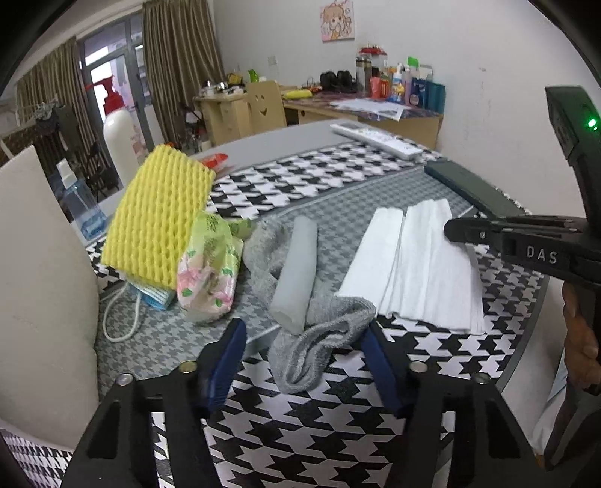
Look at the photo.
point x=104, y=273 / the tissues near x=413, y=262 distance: 29.7 centimetres
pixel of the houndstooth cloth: x=300, y=431
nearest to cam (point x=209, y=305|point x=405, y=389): Point x=405, y=389
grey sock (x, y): x=322, y=338
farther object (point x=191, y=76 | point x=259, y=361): Point x=191, y=76
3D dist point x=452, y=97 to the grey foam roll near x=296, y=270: 109.5 centimetres
